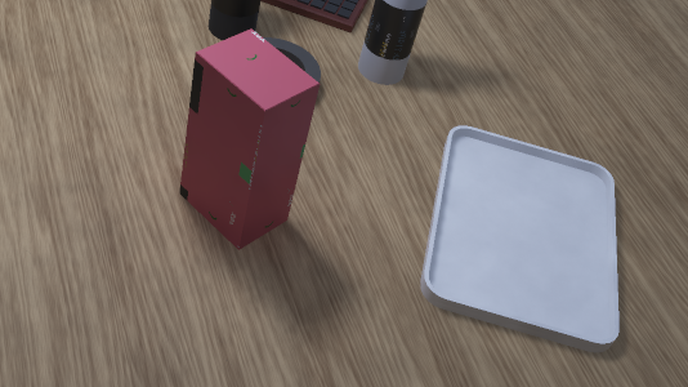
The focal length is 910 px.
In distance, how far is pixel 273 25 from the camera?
3.847 ft

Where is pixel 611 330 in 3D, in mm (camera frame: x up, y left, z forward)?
(-138, -270, 925)

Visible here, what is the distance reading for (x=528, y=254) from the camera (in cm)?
98.0

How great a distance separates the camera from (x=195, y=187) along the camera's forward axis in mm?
914

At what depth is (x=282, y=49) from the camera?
1.103 m

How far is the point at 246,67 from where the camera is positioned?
80.8 cm

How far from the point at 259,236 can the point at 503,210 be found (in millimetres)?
281

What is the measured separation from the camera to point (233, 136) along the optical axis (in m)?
0.825

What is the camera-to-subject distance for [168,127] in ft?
3.301

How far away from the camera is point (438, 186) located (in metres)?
1.013

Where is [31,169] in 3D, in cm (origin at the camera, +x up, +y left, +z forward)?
(2.4, 31.7, 92.5)

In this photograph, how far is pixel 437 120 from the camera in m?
1.107

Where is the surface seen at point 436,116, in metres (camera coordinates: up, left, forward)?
(0.094, -0.113, 1.112)
